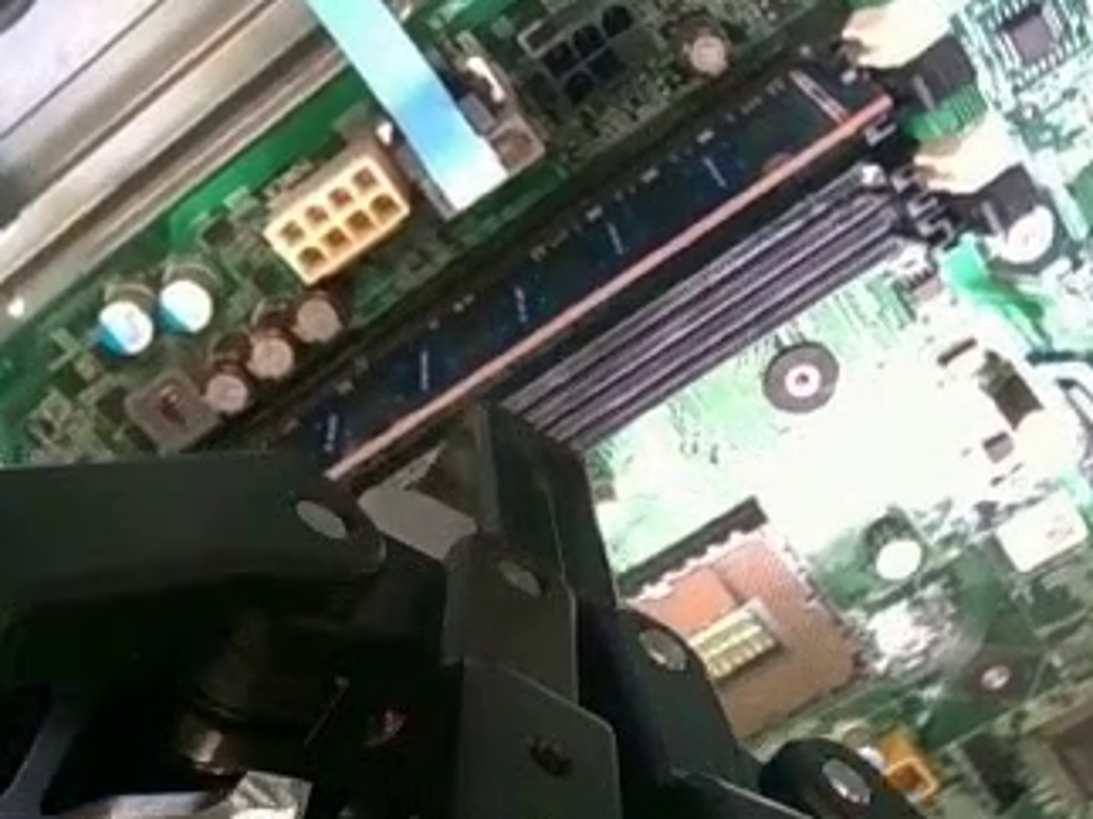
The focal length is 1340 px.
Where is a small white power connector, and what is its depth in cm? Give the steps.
Location: (336, 221)
Endpoints: (280, 255), (398, 170)
Apparent size = sqrt((398 - 280)^2 + (255 - 170)^2) = 145 px
Real size ≈ 2.0 cm
Distance from the camera = focal length * real size / apparent size = 1340 * 2.0 / 145 = 18.5 cm
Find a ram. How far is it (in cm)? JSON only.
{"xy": [634, 214], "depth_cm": 17.5}
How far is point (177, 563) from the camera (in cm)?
9.9
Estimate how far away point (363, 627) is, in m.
0.113
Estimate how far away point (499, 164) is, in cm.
17.0
